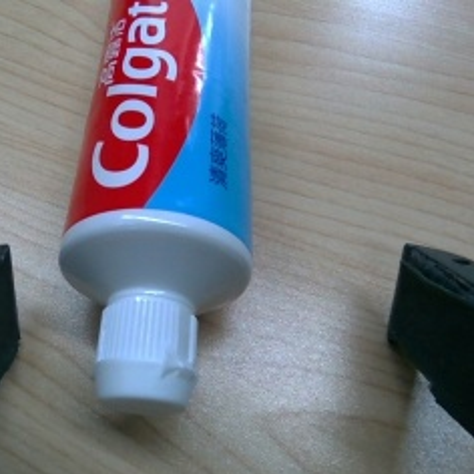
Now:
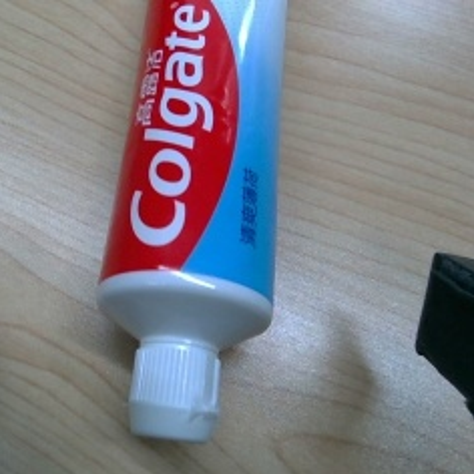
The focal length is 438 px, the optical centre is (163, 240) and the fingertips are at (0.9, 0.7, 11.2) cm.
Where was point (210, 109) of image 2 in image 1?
[173, 61]
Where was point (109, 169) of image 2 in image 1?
[78, 151]
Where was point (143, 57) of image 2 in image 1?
[107, 31]
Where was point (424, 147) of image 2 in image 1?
[401, 118]
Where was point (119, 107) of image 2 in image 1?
[86, 93]
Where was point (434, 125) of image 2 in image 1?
[409, 97]
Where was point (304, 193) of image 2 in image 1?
[281, 165]
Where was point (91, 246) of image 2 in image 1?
[56, 224]
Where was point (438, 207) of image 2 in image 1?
[421, 173]
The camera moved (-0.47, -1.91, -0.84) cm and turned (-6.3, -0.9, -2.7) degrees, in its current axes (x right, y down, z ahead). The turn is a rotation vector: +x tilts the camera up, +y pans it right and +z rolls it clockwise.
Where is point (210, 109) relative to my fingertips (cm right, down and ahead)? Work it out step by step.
Match in image 1: (173, 61)
Lens distortion: small
Corrected for the turn = (173, 61) rotated by (6.3, 0.9, 2.7) degrees = (191, 3)
Shift in y = 3 - 109 = -106 px
Pixels from centre = 3 - 240 = -237 px
Depth = (focal length * move down - pixels from centre * move ahead) / shift = (438 * (-1.91) - (-237) * (-0.84)) / (-106) = (-836.58 - 199.08) / (-106) = -1035.66 / (-106) = 9.8 cm
Right of the camera = (x - centre x) * depth / focal length = (210 - 163) * 9.8 / 438 = 1.1 cm
Down from the camera = (y - centre y) * depth / focal length = (109 - 240) * 9.8 / 438 = -2.9 cm
Offset = (right, down, depth) - fingertips = (1.1, -2.9, 9.8) - (0.9, 0.7, 11.2) = (0.2, -3.6, -1.4) cm
Between the fingers? no
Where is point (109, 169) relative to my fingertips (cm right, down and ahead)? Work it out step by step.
Match in image 1: (78, 151)
Lens distortion: small
Corrected for the turn = (78, 151) rotated by (6.3, 0.9, 2.7) degrees = (88, 96)
Shift in y = 96 - 169 = -73 px
Pixels from centre = 96 - 240 = -144 px
Depth = (focal length * move down - pixels from centre * move ahead) / shift = (438 * (-1.91) - (-144) * (-0.84)) / (-73) = (-836.58 - 120.96) / (-73) = -957.54 / (-73) = 13.1 cm
Right of the camera = (x - centre x) * depth / focal length = (109 - 163) * 13.1 / 438 = -1.6 cm
Down from the camera = (y - centre y) * depth / focal length = (169 - 240) * 13.1 / 438 = -2.1 cm
Offset = (right, down, depth) - fingertips = (-1.6, -2.1, 13.1) - (0.9, 0.7, 11.2) = (-2.5, -2.8, 1.9) cm
Between the fingers? no
